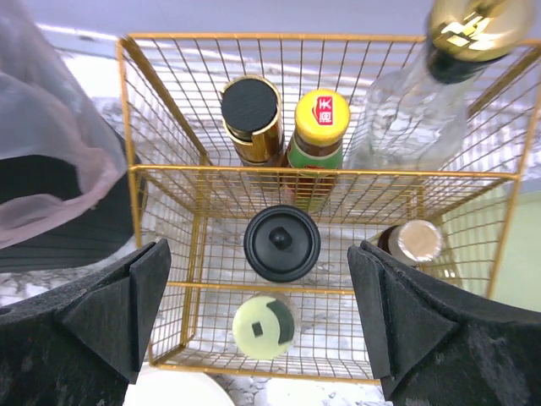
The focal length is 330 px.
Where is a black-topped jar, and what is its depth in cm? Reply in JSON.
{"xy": [250, 99], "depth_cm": 21.8}
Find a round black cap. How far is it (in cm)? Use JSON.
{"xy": [282, 240], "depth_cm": 24.8}
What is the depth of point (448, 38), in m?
0.124
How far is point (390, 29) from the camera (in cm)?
34.6
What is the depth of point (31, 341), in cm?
6.4
